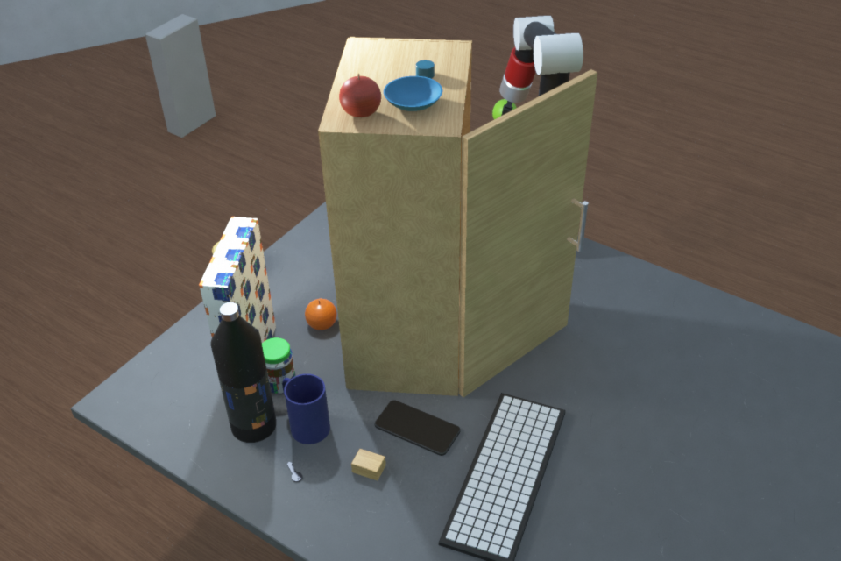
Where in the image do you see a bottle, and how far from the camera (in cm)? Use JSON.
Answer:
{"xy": [243, 377], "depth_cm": 166.9}

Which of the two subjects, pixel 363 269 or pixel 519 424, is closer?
pixel 363 269

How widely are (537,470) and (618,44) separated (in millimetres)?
3215

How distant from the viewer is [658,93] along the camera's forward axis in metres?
4.142

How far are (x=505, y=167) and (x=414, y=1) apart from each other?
353.1 centimetres

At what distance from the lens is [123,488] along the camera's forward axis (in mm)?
2638

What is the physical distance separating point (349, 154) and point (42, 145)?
2861 millimetres

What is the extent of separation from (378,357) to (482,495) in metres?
0.333

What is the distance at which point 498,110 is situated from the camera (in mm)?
2373

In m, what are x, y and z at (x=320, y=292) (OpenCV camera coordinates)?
(-0.224, 0.026, 2.100)

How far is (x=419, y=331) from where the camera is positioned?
1756 mm

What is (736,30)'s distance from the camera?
14.955 ft

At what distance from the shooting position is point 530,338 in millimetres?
1924

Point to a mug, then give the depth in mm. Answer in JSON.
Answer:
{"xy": [310, 415], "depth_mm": 1730}

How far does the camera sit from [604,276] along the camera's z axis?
83.49 inches

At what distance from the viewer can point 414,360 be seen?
5.939ft

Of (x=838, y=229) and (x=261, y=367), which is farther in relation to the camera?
(x=838, y=229)

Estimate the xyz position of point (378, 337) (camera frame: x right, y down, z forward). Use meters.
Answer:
(-0.080, 0.108, 1.778)

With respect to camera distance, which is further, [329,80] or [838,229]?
[329,80]
